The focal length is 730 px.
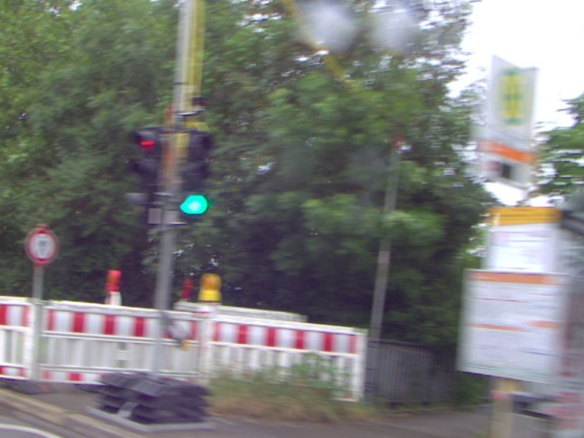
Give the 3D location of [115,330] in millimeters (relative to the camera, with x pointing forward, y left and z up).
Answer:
(8983, 2237, -1350)

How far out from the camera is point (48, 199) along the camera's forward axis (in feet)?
45.2

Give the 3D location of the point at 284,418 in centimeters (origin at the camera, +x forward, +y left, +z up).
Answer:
(861, 8, -231)

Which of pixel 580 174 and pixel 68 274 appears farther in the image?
pixel 68 274

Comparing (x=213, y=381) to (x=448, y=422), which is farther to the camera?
(x=448, y=422)

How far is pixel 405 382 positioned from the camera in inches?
448

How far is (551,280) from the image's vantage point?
19.3 ft

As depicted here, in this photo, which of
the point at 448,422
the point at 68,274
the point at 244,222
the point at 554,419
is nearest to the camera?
the point at 554,419

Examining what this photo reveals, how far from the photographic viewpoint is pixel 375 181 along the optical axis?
34.2 feet

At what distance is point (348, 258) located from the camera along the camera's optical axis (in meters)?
11.2

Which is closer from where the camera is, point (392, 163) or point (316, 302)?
point (392, 163)

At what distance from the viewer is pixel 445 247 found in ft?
36.9

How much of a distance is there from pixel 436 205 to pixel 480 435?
12.0ft

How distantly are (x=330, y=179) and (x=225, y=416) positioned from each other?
368 centimetres

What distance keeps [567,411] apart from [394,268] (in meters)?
4.37

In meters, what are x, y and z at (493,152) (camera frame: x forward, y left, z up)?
(5.71, -1.48, 0.46)

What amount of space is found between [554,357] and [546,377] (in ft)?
0.52

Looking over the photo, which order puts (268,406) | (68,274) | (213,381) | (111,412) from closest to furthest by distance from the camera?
(111,412) < (268,406) < (213,381) < (68,274)

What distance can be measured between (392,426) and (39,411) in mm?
4532

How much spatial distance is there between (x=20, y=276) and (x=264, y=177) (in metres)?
6.77

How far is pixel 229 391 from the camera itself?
8.73m

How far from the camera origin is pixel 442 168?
12.4 meters

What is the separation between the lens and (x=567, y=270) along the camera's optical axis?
657 centimetres
